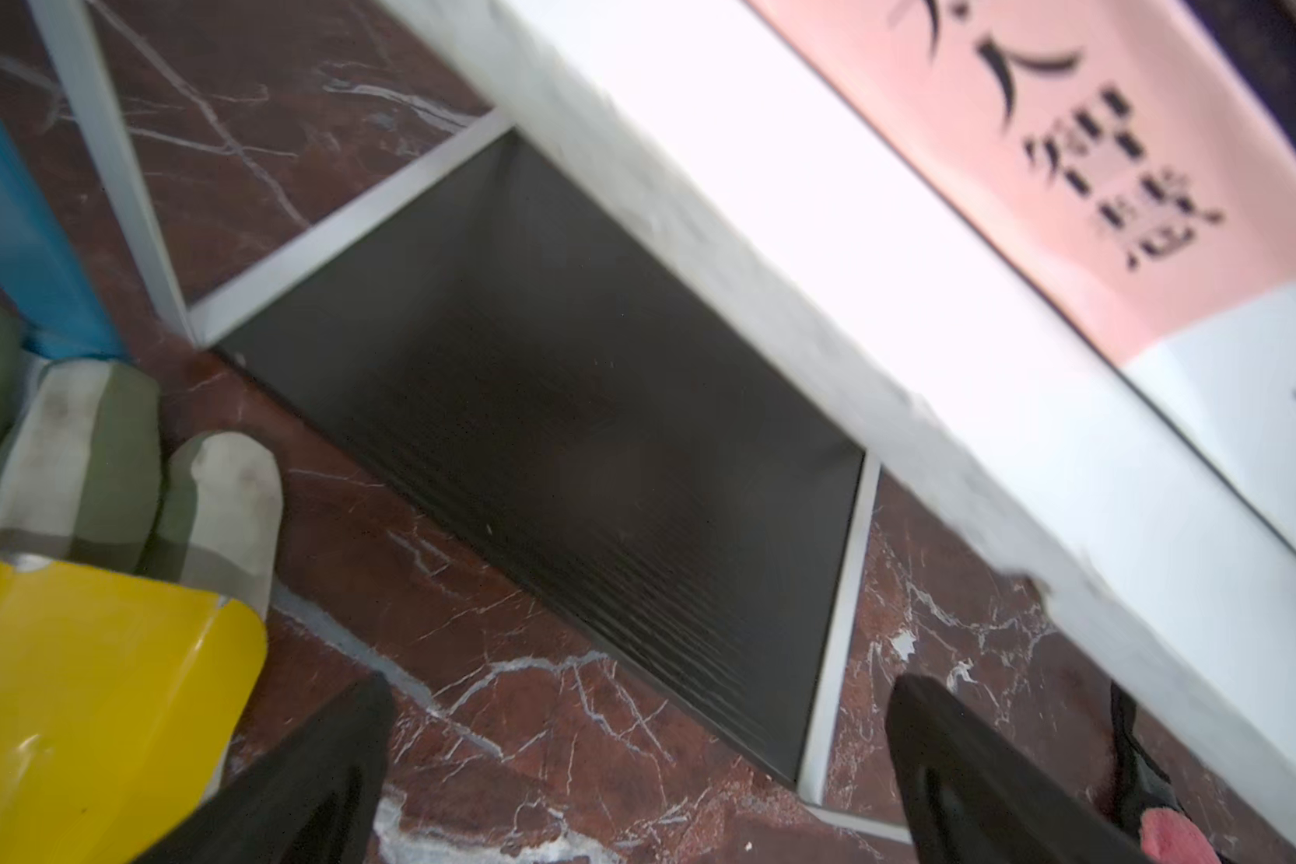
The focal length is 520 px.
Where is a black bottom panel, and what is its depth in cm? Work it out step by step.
Location: (565, 430)
Endpoints: (359, 238), (835, 602)
Size in the image = √((835 - 359)² + (602 - 238)²) = 599 px
Real size ≈ 28.7 cm
Distance from the camera = focal length · real size / size in the image = 520 · 28.7 / 599 = 24.9 cm
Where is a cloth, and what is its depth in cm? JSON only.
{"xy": [1175, 841], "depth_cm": 31.7}
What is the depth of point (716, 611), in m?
0.24
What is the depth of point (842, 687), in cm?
26.4
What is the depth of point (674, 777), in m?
0.21
